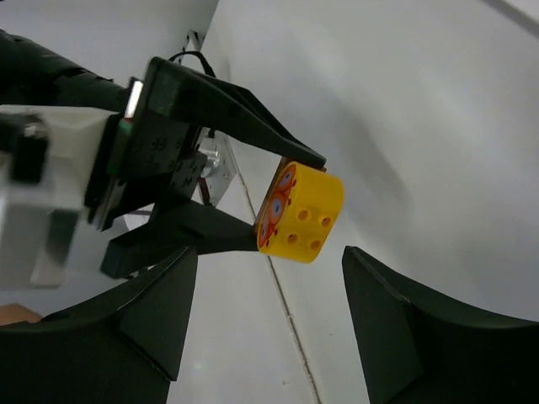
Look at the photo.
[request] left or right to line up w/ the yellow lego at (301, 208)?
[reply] right
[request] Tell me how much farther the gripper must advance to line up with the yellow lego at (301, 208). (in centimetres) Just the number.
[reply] 4.3
